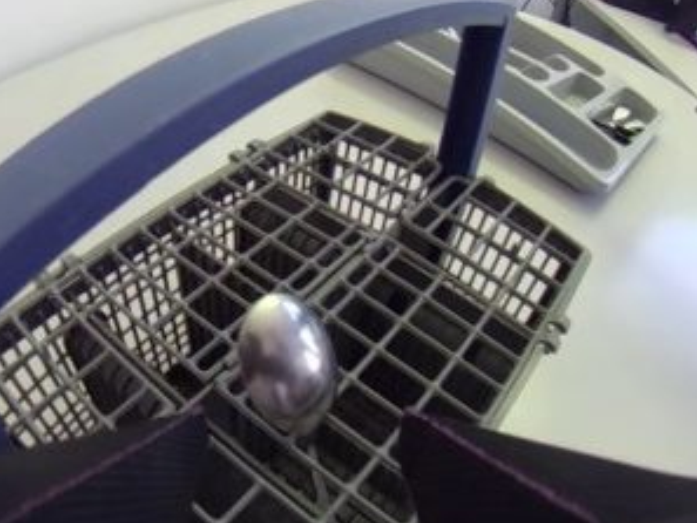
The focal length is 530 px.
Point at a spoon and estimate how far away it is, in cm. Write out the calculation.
Pixel: (287, 362)
Edge pixels: (242, 380), (331, 351)
Size in pixels = √((331 - 242)² + (380 - 351)²) = 94 px
Physical size ≈ 2.3 cm
Depth = focal length × physical size / size in pixels = 530 × 2.3 / 94 = 13.0 cm
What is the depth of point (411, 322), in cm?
17.9
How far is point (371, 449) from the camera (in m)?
0.14
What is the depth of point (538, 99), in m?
0.49
